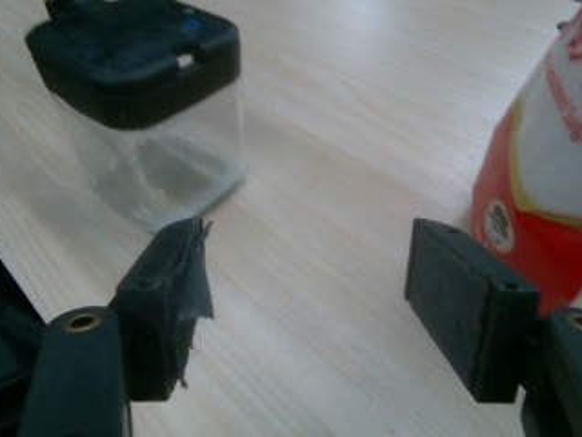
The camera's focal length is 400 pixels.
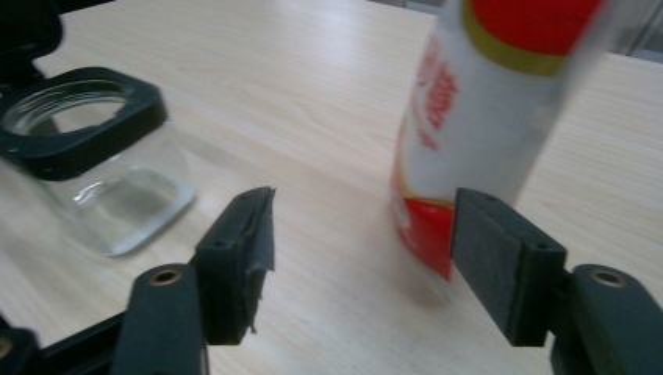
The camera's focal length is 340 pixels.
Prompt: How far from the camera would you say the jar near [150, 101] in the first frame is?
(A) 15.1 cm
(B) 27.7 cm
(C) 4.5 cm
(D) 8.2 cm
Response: (A) 15.1 cm

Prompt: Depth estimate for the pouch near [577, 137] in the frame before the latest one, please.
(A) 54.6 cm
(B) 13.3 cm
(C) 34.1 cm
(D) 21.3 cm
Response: (B) 13.3 cm

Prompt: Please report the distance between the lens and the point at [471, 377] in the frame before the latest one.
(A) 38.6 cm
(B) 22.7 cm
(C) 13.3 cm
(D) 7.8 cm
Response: (D) 7.8 cm

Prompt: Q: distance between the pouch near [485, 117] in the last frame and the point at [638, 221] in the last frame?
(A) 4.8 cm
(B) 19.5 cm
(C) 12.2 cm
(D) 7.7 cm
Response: (B) 19.5 cm

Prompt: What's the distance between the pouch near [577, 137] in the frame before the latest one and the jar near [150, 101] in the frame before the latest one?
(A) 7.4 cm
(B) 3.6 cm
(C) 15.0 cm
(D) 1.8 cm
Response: (C) 15.0 cm

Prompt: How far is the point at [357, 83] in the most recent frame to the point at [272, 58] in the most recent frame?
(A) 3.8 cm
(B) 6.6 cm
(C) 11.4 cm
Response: (C) 11.4 cm

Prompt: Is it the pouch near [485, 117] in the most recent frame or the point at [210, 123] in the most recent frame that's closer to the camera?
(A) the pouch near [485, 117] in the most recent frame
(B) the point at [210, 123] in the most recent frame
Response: (A) the pouch near [485, 117] in the most recent frame

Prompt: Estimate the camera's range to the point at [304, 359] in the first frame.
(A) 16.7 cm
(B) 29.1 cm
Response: (A) 16.7 cm

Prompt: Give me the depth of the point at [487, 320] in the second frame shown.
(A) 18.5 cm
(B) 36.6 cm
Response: (A) 18.5 cm

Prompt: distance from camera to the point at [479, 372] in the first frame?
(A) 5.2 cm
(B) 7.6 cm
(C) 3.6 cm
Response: (B) 7.6 cm

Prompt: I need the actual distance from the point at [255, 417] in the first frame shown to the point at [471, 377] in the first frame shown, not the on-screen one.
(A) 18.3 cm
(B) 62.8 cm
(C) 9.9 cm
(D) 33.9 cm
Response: (C) 9.9 cm

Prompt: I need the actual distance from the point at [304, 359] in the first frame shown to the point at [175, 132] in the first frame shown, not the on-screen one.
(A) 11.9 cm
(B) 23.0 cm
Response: (A) 11.9 cm

